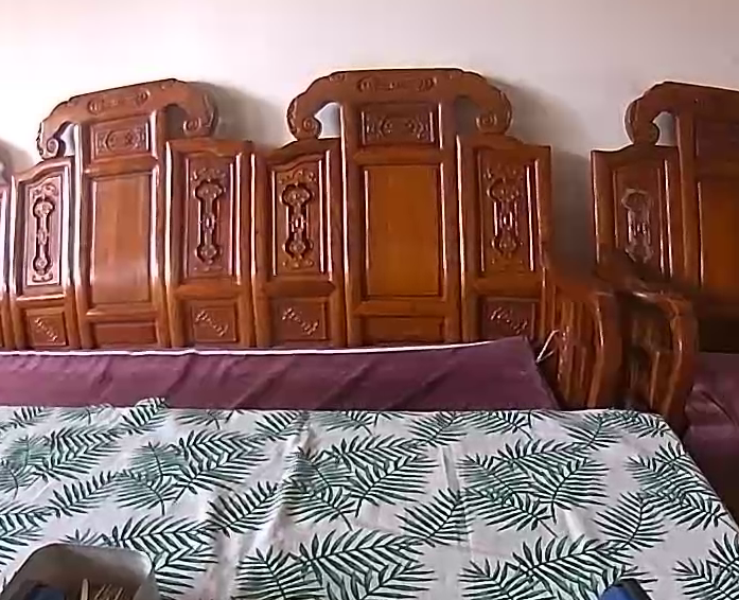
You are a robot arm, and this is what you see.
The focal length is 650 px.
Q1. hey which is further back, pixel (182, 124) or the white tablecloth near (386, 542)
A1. Pixel (182, 124) is deeper.

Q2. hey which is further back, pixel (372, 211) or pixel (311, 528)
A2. Pixel (372, 211) is deeper.

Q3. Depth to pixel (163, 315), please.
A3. Maybe 1.57 m.

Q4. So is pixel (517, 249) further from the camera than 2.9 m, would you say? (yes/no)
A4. No

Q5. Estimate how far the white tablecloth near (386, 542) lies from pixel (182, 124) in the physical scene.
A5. Straight line: 1.27 m.

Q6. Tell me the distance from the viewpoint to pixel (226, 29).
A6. Around 1.53 m.

